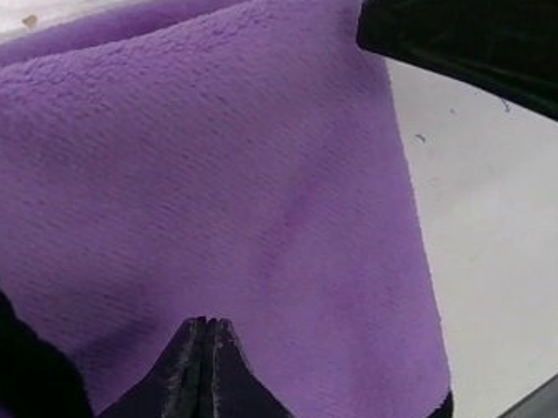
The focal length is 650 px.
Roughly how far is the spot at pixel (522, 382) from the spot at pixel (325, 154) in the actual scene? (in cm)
17.2 cm.
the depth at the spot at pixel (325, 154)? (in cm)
17.8 cm.
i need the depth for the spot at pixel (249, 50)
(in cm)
15.3 cm.
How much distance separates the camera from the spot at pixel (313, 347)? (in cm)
18.7 cm.
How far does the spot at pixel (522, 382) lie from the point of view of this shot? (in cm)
28.9 cm.
